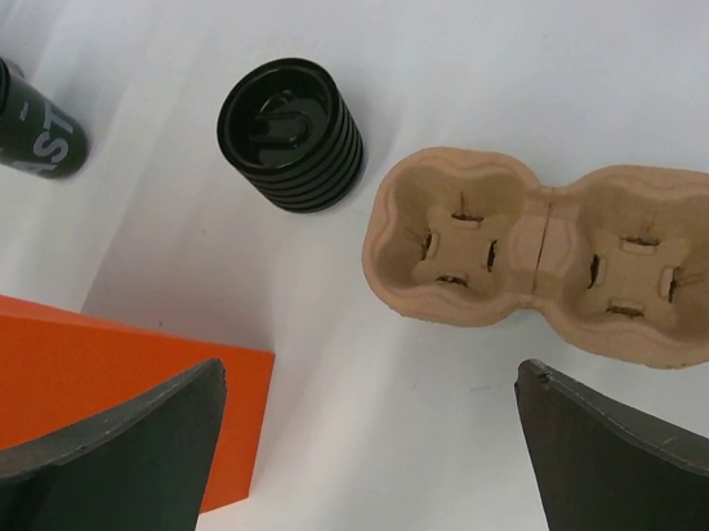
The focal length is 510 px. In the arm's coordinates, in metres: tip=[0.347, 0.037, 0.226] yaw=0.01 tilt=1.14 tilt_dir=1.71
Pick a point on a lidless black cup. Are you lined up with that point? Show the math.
Lidless black cup: at (8, 125)
Spot straight below the gripper: (458, 405)
Gap right in the image ≈ -0.343 m
Gap up in the image ≈ 0.227 m
Image right, in the arm's axes = (cos(yaw), sin(yaw)) = (cos(0.01), sin(0.01)) = (1.000, 0.010)
Image up, in the arm's axes = (-sin(yaw), cos(yaw)) = (-0.010, 1.000)
Move = gap right × image right + gap up × image up = -0.343 × (1.000, 0.010) + 0.227 × (-0.010, 1.000) = (-0.345, 0.224) m
New position = tip + move = (0.347, 0.037) + (-0.345, 0.224) = (0.002, 0.261) m
Length of the move = √((-0.345)² + 0.224²) = 0.411 m
Lined up (within 0.02 m)? 0.411 ≥ 0.02, so no
